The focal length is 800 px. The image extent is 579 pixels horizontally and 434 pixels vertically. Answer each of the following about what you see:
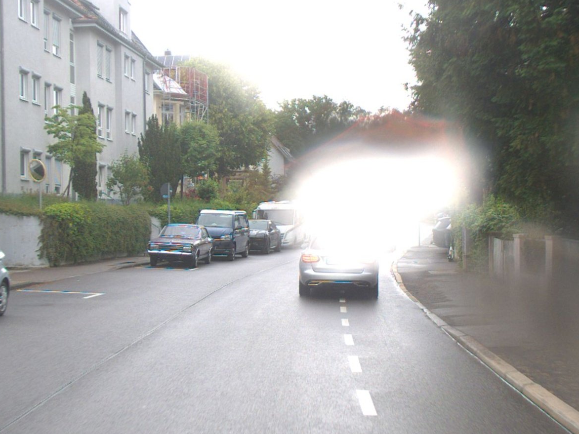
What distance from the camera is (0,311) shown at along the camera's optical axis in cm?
1273

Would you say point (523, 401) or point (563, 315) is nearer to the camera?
point (523, 401)

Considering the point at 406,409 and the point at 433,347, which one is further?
the point at 433,347

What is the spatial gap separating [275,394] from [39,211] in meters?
19.1

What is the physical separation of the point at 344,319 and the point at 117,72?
30156 mm

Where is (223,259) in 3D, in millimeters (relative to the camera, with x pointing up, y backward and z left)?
(-1769, -34882, 2904)

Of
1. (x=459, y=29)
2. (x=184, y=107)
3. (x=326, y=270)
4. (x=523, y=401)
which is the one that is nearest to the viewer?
(x=523, y=401)

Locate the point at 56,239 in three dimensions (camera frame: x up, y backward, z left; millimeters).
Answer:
(-675, -24634, 7201)

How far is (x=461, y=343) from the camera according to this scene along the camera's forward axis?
11017mm

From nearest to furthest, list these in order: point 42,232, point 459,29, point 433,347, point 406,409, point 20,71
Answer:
point 406,409, point 459,29, point 433,347, point 42,232, point 20,71

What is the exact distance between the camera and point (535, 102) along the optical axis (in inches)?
410

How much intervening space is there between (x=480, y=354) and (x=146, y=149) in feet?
106

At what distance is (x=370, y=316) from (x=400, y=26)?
5.26 m

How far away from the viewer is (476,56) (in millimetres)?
10193

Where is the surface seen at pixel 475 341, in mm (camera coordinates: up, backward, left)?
(-1572, -10587, -2469)

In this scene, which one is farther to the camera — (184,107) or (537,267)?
(184,107)

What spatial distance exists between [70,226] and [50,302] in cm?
1031

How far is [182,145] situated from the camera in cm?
4175

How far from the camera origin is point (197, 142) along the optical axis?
41652 mm

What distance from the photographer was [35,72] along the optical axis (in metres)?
30.4

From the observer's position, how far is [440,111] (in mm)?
11486

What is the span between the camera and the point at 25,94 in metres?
29.8

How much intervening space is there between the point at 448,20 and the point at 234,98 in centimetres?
5496
